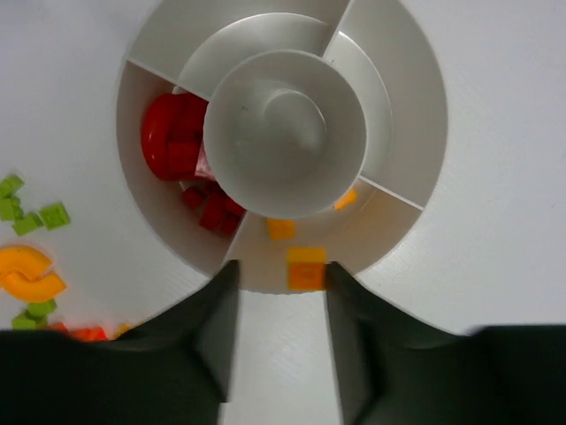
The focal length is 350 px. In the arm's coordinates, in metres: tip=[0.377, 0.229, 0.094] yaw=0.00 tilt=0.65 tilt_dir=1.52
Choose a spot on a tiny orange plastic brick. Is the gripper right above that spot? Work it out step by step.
Tiny orange plastic brick: pixel (305, 261)
Where the gripper would land: (282, 267)
Error right in the image: about 0.009 m
Error up in the image: about 0.004 m
Image right, in the arm's axes = (cos(yaw), sin(yaw)) = (cos(0.00), sin(0.00)) = (1.000, 0.000)
Image up, in the arm's axes = (-sin(yaw), cos(yaw)) = (0.000, 1.000)
Move = error right * image right + error up * image up = 0.009 * (1.000, 0.000) + 0.004 * (0.000, 1.000) = (0.009, 0.004) m
Target = tip + move = (0.377, 0.229) + (0.009, 0.004) = (0.386, 0.233) m
Length of the move = sqrt(0.009^2 + 0.004^2) = 0.010 m
Lined up (within 0.02 m)? 0.010 < 0.02, so yes
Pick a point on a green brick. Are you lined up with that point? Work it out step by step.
Green brick: pixel (54, 214)
Where the gripper would land: (282, 267)
Error right in the image: about -0.159 m
Error up in the image: about 0.003 m
Image right, in the arm's axes = (cos(yaw), sin(yaw)) = (cos(0.00), sin(0.00)) = (1.000, 0.000)
Image up, in the arm's axes = (-sin(yaw), cos(yaw)) = (0.000, 1.000)
Move = error right * image right + error up * image up = -0.159 * (1.000, 0.000) + 0.003 * (0.000, 1.000) = (-0.159, 0.003) m
Target = tip + move = (0.377, 0.229) + (-0.159, 0.003) = (0.218, 0.232) m
Length of the move = sqrt((-0.159)^2 + 0.003^2) = 0.159 m
Lined up (within 0.02 m)? 0.159 >= 0.02, so no
